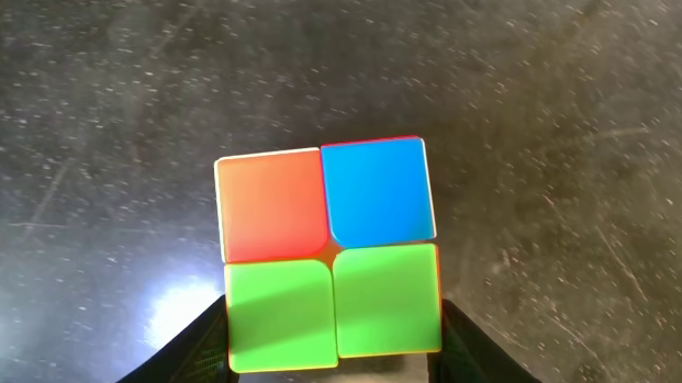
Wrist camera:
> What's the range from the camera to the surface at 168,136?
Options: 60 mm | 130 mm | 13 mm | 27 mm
130 mm
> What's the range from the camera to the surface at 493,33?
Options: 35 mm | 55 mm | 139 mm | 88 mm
139 mm
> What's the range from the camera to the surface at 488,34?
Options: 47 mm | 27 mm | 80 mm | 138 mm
138 mm
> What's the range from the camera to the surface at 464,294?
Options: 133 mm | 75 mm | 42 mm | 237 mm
133 mm
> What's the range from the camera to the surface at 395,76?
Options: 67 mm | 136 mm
136 mm
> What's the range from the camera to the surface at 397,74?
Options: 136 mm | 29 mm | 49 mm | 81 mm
136 mm
